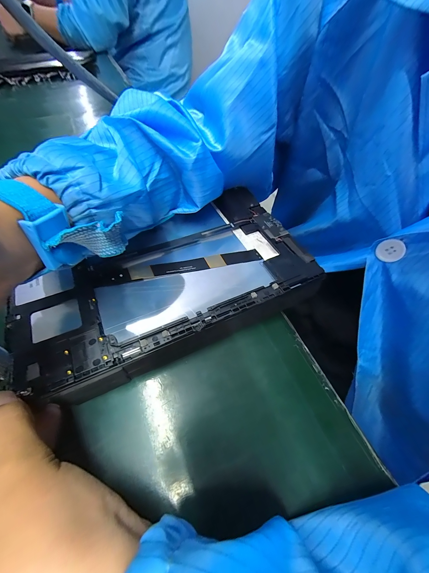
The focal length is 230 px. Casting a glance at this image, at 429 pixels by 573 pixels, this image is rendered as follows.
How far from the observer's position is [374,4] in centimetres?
16.3

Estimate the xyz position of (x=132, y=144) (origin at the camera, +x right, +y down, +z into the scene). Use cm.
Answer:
(-6.3, -10.9, 19.1)

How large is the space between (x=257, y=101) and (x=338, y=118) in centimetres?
7.6

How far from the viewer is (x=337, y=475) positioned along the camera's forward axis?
0.444 ft

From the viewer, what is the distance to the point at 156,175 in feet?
0.661

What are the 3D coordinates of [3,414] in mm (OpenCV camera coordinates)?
(-98, 60, 107)

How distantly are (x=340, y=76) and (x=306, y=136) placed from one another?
1.96 inches

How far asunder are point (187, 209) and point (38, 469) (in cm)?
20.5

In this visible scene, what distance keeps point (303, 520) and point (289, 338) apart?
0.112m

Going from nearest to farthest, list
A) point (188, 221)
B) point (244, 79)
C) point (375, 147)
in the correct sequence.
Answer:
1. point (375, 147)
2. point (244, 79)
3. point (188, 221)

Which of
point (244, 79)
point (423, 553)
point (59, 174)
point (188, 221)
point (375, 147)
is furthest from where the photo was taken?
point (188, 221)

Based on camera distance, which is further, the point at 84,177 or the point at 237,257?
the point at 237,257

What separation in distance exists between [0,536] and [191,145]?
233 millimetres

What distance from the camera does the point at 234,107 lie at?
8.11 inches

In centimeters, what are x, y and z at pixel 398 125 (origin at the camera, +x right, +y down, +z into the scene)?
(12.4, -10.6, 15.9)

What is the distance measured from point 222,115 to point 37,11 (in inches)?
41.25

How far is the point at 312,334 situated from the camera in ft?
0.991

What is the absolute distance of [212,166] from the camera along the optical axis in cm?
20.4

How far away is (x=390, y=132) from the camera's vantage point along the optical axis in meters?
0.163

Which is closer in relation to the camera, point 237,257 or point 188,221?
point 237,257

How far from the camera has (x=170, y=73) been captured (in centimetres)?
95.2

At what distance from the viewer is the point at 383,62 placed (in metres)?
0.166
